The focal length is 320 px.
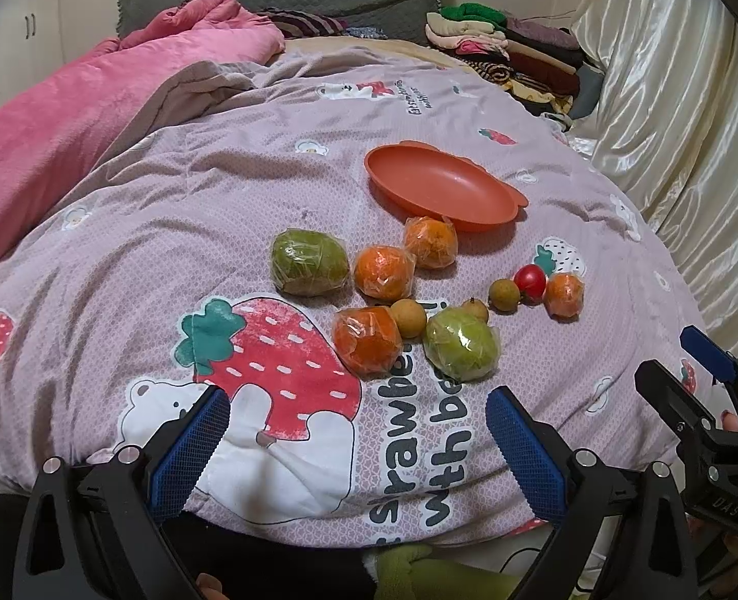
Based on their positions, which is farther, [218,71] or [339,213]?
[218,71]

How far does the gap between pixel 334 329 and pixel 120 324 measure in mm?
148

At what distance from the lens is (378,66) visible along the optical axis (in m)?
0.657

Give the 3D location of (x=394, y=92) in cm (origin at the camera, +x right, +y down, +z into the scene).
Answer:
(5.6, -41.4, 53.1)

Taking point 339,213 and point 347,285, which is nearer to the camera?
point 347,285

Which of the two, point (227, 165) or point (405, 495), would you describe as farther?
point (227, 165)

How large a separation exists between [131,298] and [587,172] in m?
0.684

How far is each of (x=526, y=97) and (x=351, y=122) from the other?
5.119ft

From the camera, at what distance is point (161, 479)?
0.184ft

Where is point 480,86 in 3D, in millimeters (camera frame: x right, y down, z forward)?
(328, -615, 721)

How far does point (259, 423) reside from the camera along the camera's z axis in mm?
155

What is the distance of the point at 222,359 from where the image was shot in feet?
0.554

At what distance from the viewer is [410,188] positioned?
0.299 meters

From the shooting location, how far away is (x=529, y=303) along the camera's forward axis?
0.240 meters

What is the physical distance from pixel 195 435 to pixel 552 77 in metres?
2.071

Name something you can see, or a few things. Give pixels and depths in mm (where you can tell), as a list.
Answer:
- empty orange plate [438, 185]: 315 mm
- red tomato [530, 281]: 236 mm
- pink blanket [74, 131]

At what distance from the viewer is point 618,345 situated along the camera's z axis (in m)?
0.217

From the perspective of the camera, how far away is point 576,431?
0.593 ft
